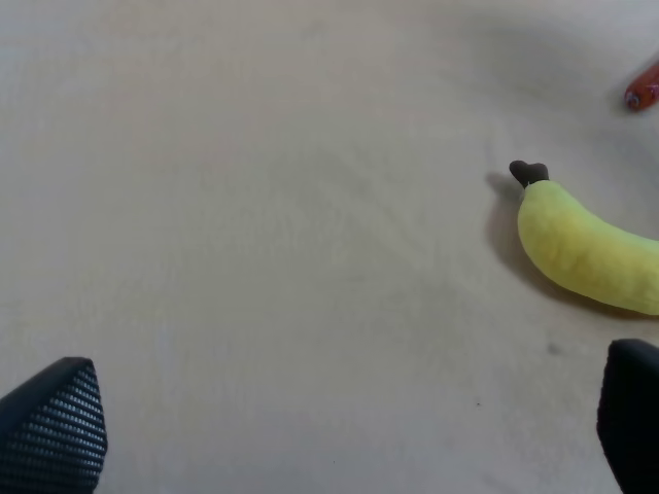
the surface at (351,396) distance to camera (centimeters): 37.5
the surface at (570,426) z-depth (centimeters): 37.1
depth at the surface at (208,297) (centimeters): 40.8
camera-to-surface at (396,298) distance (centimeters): 41.4
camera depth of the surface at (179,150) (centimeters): 48.1
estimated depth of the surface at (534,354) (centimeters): 39.6
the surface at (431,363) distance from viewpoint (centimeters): 38.9
